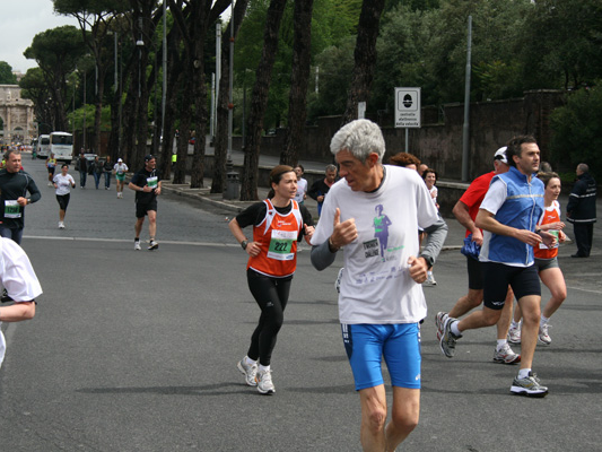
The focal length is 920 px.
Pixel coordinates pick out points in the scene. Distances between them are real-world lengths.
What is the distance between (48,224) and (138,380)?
1535 cm

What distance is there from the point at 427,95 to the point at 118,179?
21.6 meters

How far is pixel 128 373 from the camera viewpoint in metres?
6.99

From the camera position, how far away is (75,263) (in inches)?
547

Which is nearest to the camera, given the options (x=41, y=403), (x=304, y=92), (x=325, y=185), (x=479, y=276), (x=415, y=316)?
(x=415, y=316)

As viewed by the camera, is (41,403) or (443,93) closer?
(41,403)

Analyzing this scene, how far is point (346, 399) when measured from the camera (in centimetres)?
635

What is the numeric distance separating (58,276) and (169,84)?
35.3 m

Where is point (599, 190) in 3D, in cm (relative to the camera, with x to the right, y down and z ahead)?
(912, -109, 2818)

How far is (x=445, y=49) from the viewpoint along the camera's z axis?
151ft

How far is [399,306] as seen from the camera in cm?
431

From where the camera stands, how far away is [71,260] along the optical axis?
47.0 feet

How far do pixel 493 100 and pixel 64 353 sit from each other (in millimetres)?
34062

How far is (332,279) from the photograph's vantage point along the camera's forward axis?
13427 mm

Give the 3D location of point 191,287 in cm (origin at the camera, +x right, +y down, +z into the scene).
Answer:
(-141, 79, 1182)

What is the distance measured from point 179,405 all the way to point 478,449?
2.03m

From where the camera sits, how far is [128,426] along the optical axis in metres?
5.60

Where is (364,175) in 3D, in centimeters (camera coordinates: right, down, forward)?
(29, -23, 425)

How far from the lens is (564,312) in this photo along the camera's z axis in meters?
10.6

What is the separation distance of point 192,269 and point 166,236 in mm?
6113

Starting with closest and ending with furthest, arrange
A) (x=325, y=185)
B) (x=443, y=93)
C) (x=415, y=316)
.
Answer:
(x=415, y=316) < (x=325, y=185) < (x=443, y=93)

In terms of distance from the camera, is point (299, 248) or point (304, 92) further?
point (304, 92)

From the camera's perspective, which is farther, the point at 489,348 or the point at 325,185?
the point at 325,185
